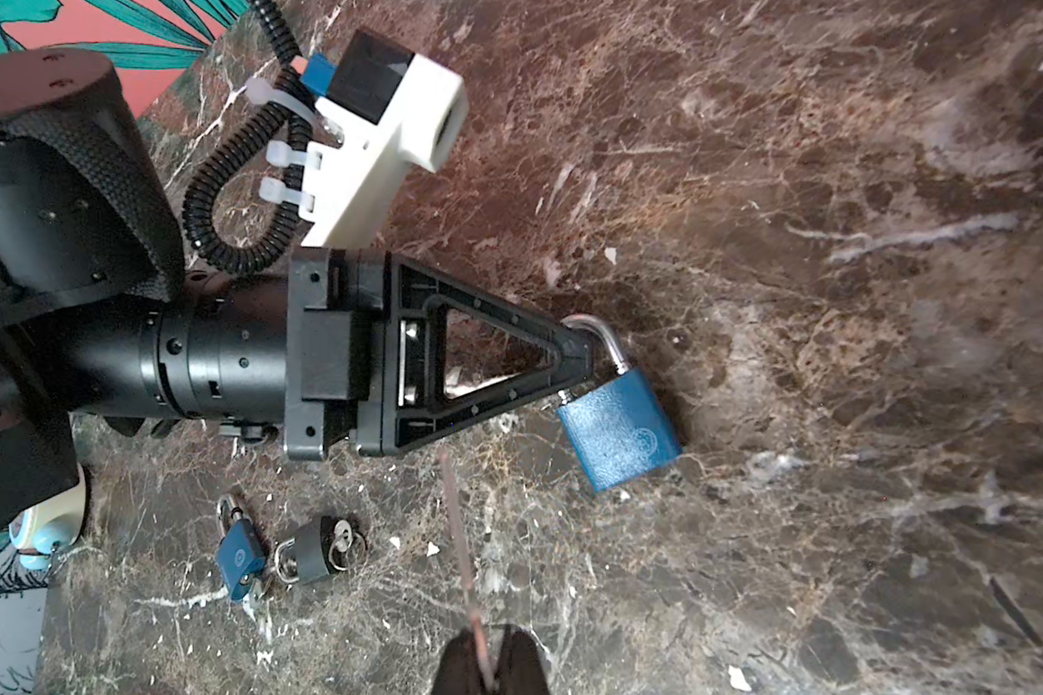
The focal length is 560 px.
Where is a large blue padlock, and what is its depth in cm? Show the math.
Location: (618, 429)
Edge pixels: (560, 419), (644, 376)
Size in the image = √((644 − 560)² + (419 − 376)²) = 94 px
Physical size ≈ 3.6 cm
Distance = focal length × physical size ÷ size in the image = 560 × 3.6 ÷ 94 = 21.4 cm
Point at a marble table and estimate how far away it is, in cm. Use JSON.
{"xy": [943, 216], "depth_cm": 17.4}
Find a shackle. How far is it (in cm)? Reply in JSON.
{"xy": [608, 340], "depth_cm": 23.2}
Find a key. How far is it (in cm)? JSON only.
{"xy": [464, 553], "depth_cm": 27.4}
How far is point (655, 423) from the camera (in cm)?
20.9
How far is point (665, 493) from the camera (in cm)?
21.6
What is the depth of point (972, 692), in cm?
15.4
